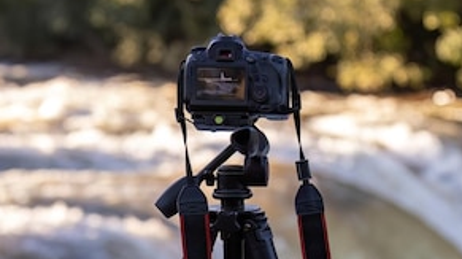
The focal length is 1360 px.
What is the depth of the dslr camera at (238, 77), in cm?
240.6
